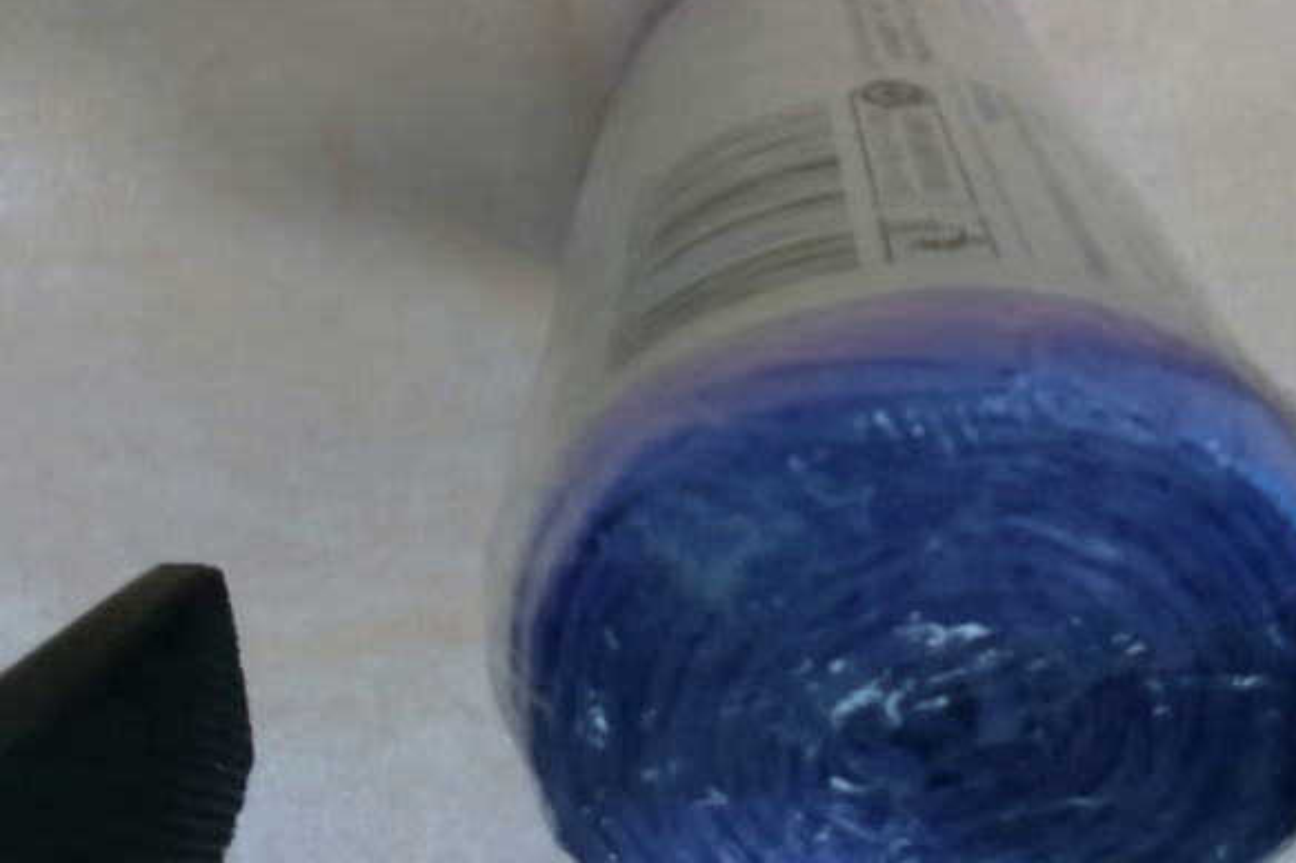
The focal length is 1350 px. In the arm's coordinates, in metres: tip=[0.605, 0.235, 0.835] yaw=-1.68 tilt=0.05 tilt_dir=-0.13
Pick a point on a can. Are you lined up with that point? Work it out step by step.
Can: pixel (890, 465)
Where the gripper would land: (759, 647)
Offset right in the image ≈ 0.008 m
Offset up in the image ≈ 0.031 m
Image right, in the arm's axes = (cos(yaw), sin(yaw)) = (cos(-1.68), sin(-1.68)) = (-0.109, -0.994)
Image up, in the arm's axes = (-sin(yaw), cos(yaw)) = (0.994, -0.109)
Move = offset right × image right + offset up × image up = 0.008 × (-0.109, -0.994) + 0.031 × (0.994, -0.109) = (0.030, -0.011) m
Target = tip + move = (0.605, 0.235) + (0.030, -0.011) = (0.635, 0.224) m
Distance to move = √(0.030² + (-0.011)²) = 0.032 m
Lined up (within 0.02 m)? 0.032 ≥ 0.02, so no
